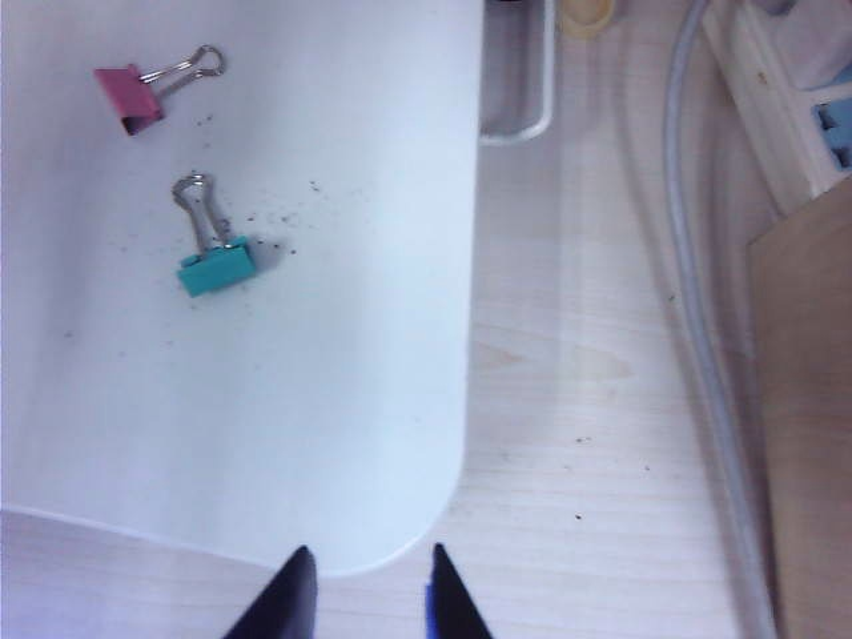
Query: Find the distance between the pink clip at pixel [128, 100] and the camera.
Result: about 24.0 centimeters
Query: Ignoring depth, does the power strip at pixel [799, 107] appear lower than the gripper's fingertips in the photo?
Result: no
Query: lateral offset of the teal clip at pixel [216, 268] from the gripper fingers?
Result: 7.3 centimeters left
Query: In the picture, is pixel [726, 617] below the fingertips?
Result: yes
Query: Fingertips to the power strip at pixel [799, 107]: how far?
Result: about 29.5 centimeters
